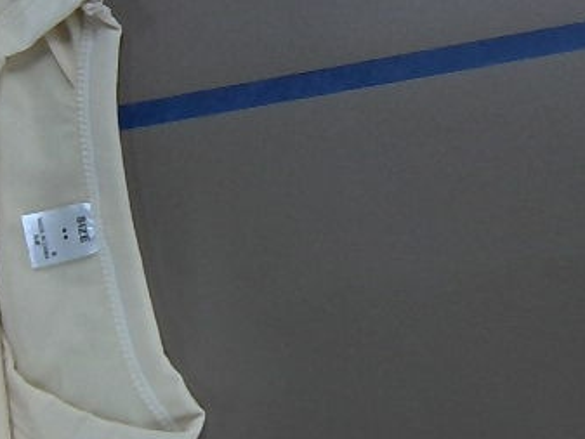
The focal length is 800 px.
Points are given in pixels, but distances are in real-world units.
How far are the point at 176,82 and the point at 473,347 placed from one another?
0.491 feet

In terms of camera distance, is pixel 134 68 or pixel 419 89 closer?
pixel 419 89

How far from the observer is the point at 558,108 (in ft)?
0.930

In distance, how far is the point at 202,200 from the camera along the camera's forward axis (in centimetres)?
30.8

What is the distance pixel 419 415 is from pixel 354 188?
86 mm

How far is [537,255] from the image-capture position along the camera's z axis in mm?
281

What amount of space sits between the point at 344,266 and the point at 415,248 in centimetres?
2.7

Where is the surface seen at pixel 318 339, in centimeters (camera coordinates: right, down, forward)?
(1.0, 4.4, 29.6)

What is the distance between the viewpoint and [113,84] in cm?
31.6

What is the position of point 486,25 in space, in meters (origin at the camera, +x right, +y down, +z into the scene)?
(0.072, -0.072, 0.291)

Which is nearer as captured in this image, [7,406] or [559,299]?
[559,299]

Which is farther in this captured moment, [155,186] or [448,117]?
[155,186]

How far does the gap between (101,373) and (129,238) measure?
52 millimetres

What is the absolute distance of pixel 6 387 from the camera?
31.4cm

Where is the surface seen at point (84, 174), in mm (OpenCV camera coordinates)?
(-79, -17, 316)

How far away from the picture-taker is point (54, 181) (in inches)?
12.52

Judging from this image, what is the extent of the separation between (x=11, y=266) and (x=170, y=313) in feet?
0.208

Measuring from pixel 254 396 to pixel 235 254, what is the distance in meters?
0.053

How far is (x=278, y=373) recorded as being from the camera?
0.298 meters

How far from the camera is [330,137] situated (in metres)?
0.300

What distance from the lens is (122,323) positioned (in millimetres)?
310
